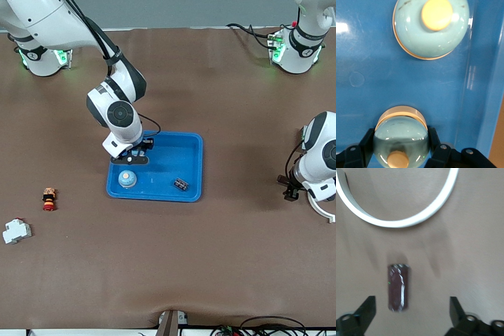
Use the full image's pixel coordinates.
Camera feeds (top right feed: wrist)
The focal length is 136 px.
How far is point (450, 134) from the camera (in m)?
0.16
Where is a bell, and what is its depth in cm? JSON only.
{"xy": [402, 138], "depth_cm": 12.1}
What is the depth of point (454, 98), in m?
0.15
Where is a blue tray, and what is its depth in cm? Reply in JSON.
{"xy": [494, 90], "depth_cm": 11.5}
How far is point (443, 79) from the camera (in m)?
0.14
